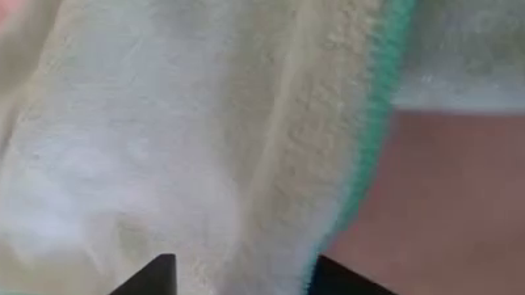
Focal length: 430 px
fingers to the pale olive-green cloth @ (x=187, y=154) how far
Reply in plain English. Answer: Approximately 60mm.
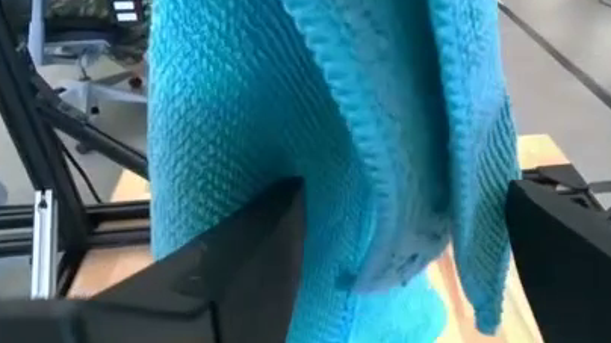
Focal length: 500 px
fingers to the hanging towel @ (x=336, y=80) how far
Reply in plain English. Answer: Approximately 39mm.
